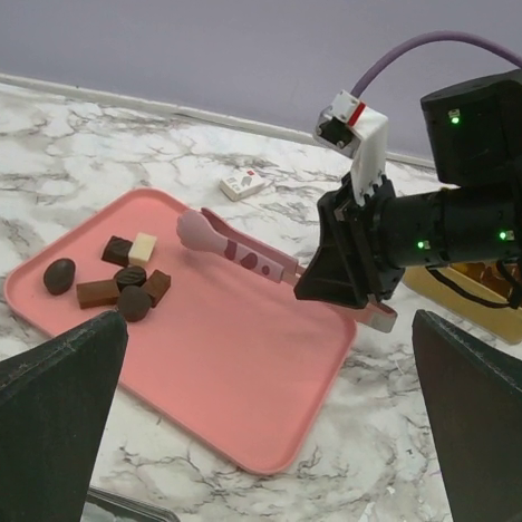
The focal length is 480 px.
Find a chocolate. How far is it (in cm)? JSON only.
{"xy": [61, 270], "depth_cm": 44.5}
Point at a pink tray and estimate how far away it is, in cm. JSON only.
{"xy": [235, 355], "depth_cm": 47.2}
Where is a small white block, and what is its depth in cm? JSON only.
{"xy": [242, 184], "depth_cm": 63.3}
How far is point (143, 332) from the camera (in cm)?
45.5
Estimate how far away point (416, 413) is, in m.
0.502
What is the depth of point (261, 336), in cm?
49.7
